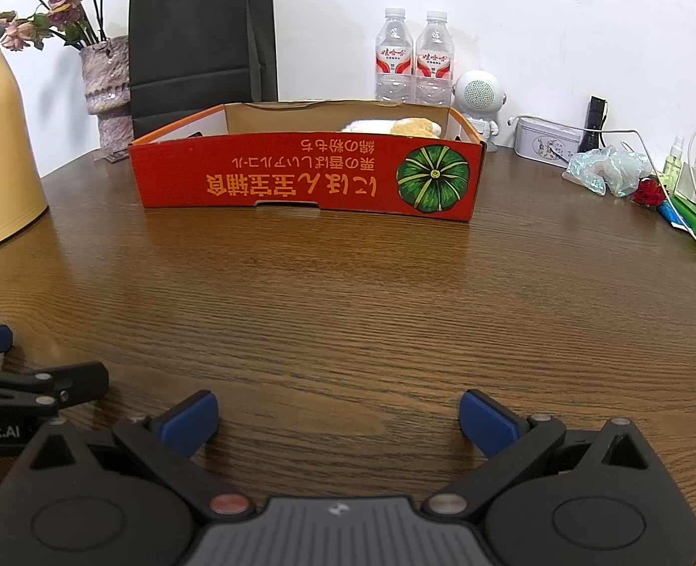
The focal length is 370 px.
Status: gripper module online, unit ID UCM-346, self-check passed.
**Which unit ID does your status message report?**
The status message reports unit ID UCM-346.

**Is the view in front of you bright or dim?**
Bright and evenly lit

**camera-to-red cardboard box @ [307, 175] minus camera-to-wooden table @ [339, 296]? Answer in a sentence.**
Compared with the wooden table @ [339, 296], the red cardboard box @ [307, 175] is farther from the lens by 8.0 cm.

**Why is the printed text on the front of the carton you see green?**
It isn't green; it's yellow-gold.

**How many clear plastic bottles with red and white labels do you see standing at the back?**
I see two of those bottles.

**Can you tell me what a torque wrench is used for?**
It is used to tighten a bolt or nut to a specific torque.

